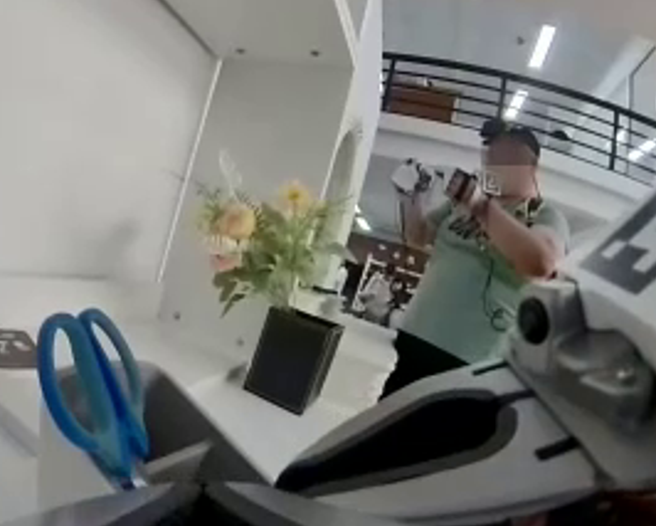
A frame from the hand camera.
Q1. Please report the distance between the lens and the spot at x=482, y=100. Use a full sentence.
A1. The spot at x=482, y=100 has a depth from the camera of 433.7 centimetres.

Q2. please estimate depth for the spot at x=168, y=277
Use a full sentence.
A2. The range from the camera to the spot at x=168, y=277 is 62.3 centimetres.

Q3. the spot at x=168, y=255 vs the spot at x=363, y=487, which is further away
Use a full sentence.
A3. From the camera's viewpoint, the farther of the spot at x=168, y=255 and the spot at x=363, y=487 is the spot at x=168, y=255.

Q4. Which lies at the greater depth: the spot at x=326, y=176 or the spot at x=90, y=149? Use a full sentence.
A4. For the spot at x=326, y=176 versus the spot at x=90, y=149, the deeper object is the spot at x=326, y=176.

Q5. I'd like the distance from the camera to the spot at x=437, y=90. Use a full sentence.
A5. The camera's distance to the spot at x=437, y=90 comes out to 439.4 centimetres.

